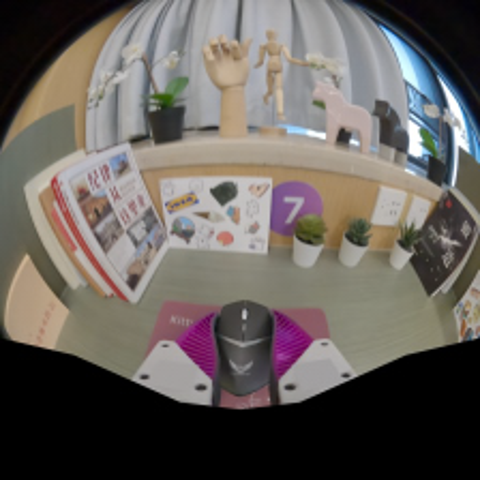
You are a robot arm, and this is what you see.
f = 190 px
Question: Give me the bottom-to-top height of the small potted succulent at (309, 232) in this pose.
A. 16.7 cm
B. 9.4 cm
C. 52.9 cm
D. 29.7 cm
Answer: B

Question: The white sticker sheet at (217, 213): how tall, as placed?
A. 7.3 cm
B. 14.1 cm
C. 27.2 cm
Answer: B

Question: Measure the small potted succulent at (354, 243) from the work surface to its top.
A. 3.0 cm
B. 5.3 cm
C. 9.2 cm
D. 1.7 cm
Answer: C

